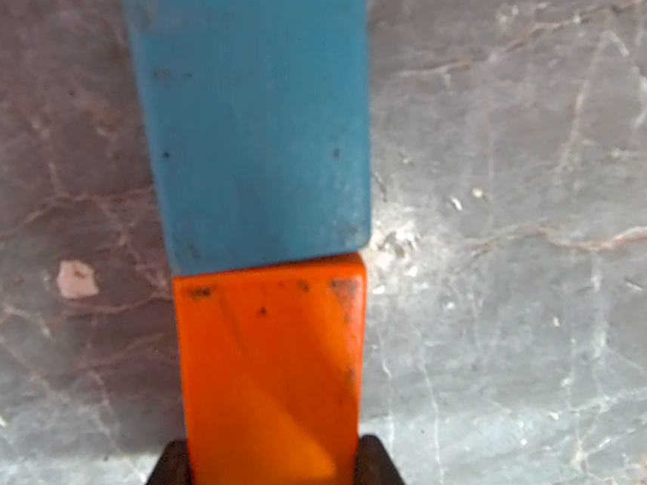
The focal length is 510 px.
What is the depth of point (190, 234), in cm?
7.0
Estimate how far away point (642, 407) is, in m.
0.112
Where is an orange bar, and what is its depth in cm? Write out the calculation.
Position in the image: (271, 325)
Opposite edges: (190, 455), (357, 441)
Span in pixels = sqrt((357 - 190)^2 + (455 - 441)^2) = 168 px
True span: about 2.7 cm
Distance = focal length * true span / span in pixels = 510 * 2.7 / 168 = 8.2 cm
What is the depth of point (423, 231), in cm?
9.1
